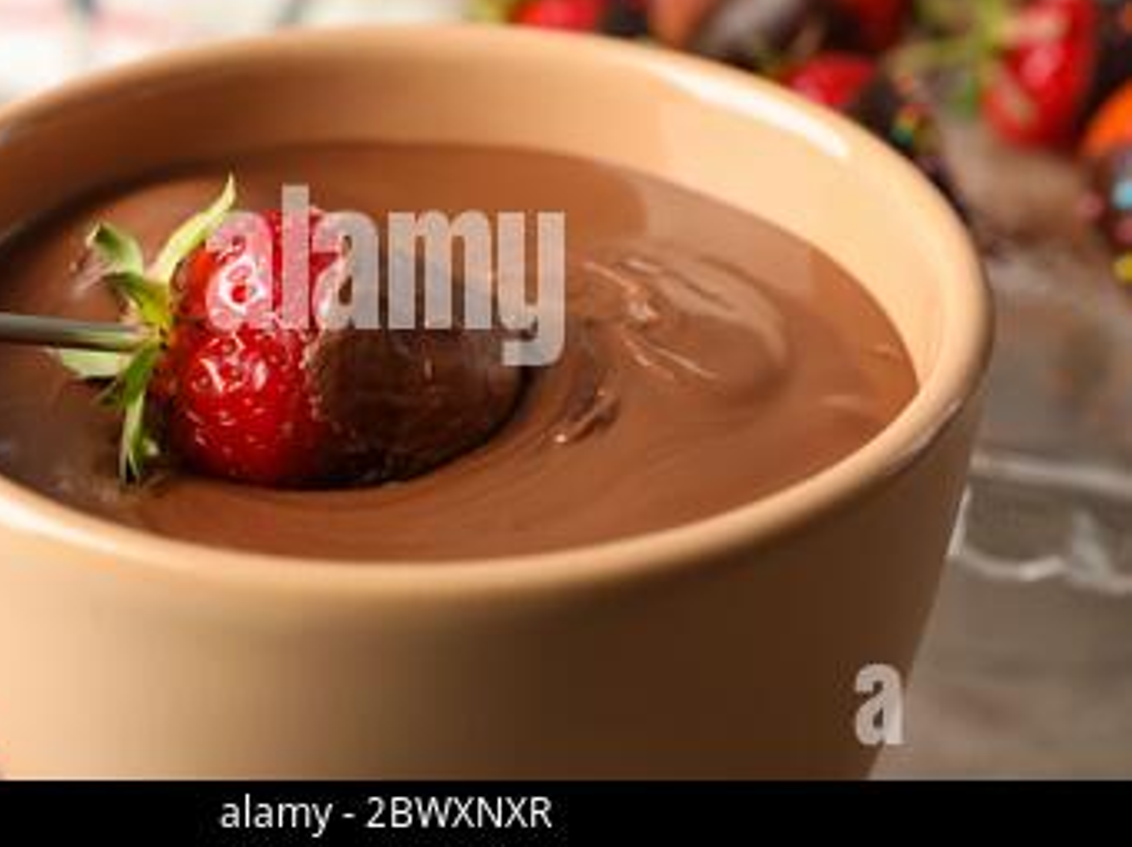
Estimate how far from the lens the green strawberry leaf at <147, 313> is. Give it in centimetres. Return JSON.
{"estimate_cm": 44.1}
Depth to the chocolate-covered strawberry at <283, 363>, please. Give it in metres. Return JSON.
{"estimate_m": 0.435}
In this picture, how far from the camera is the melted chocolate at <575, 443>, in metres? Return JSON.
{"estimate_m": 0.435}
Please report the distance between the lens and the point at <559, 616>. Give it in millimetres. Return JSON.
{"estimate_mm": 400}
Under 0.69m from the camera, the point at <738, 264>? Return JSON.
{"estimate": true}
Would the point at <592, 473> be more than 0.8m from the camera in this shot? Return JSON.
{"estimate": false}
